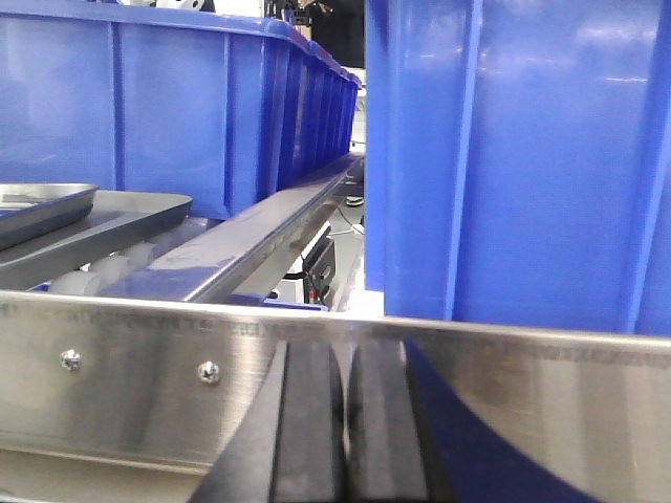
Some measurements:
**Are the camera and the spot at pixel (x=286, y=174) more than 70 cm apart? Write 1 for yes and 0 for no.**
0

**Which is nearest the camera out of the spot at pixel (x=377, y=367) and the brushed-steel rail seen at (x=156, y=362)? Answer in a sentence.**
Between the brushed-steel rail seen at (x=156, y=362) and the spot at pixel (x=377, y=367), the nearer to the camera turns out to be the spot at pixel (x=377, y=367).

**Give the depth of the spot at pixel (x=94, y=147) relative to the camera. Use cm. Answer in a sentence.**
The distance from the camera to the spot at pixel (x=94, y=147) is 46.4 cm.

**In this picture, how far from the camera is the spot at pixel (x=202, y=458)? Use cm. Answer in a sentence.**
The z-distance from the camera to the spot at pixel (x=202, y=458) is 20.6 cm.

